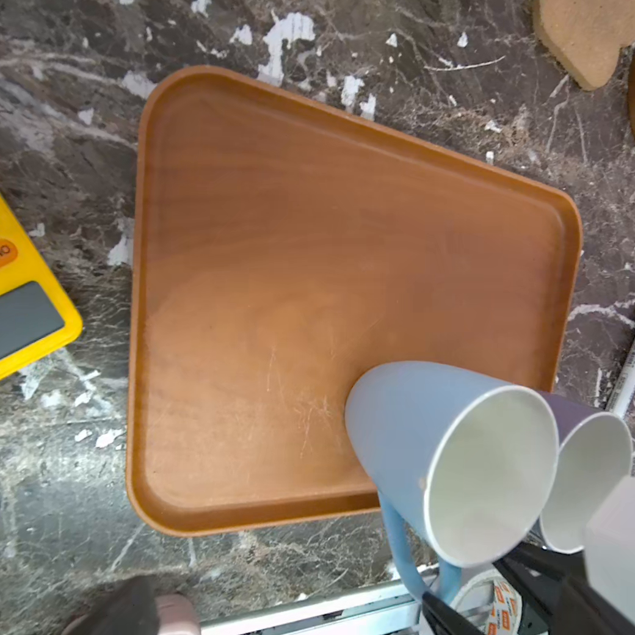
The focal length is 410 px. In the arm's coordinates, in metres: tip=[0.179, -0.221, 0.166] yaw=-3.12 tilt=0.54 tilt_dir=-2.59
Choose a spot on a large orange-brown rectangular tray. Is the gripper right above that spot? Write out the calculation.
Large orange-brown rectangular tray: at (287, 254)
Spot straight below the gripper: (218, 409)
Offset right in the picture ≈ 0.042 m
Offset up in the picture ≈ 0.079 m
Picture right, in the arm's axes = (cos(yaw), sin(yaw)) = (cos(-3.12), sin(-3.12)) = (-1.000, -0.022)
Picture up, in the arm's axes = (-sin(yaw), cos(yaw)) = (0.022, -1.000)
Move = offset right × picture right + offset up × picture up = 0.042 × (-1.000, -0.022) + 0.079 × (0.022, -1.000) = (-0.040, -0.080) m
New position = tip + move = (0.179, -0.221) + (-0.040, -0.080) = (0.139, -0.301) m
Length of the move = √((-0.040)² + (-0.080)²) = 0.089 m
Lined up (within 0.02 m)? 0.089 ≥ 0.02, so no
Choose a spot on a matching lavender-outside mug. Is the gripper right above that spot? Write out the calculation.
Matching lavender-outside mug: at (569, 416)
Spot straight below the gripper: (218, 409)
Offset right in the picture ≈ 0.190 m
Offset up in the picture ≈ -0.010 m
Picture right, in the arm's axes = (cos(yaw), sin(yaw)) = (cos(-3.12), sin(-3.12)) = (-1.000, -0.022)
Picture up, in the arm's axes = (-sin(yaw), cos(yaw)) = (0.022, -1.000)
Move = offset right × picture right + offset up × picture up = 0.190 × (-1.000, -0.022) + (-0.010) × (0.022, -1.000) = (-0.190, 0.006) m
New position = tip + move = (0.179, -0.221) + (-0.190, 0.006) = (-0.011, -0.215) m
Length of the move = √((-0.190)² + 0.006²) = 0.190 m
Lined up (within 0.02 m)? 0.190 ≥ 0.02, so no
